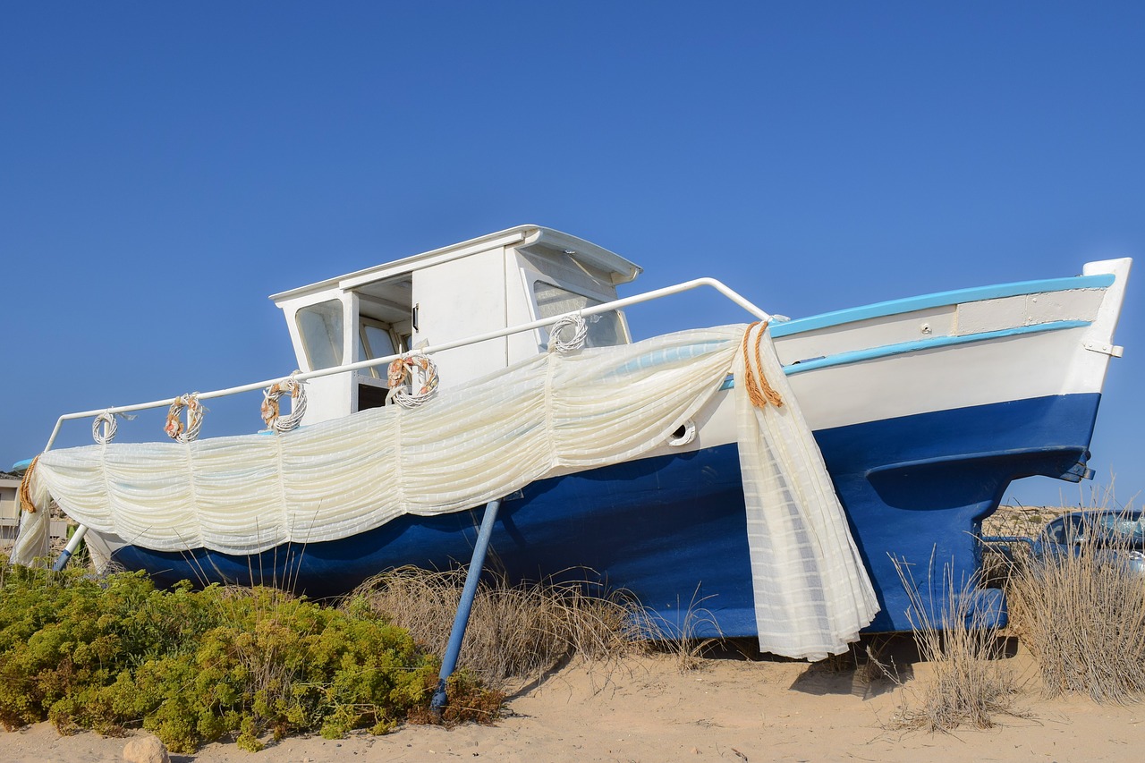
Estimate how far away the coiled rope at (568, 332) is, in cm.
604.7
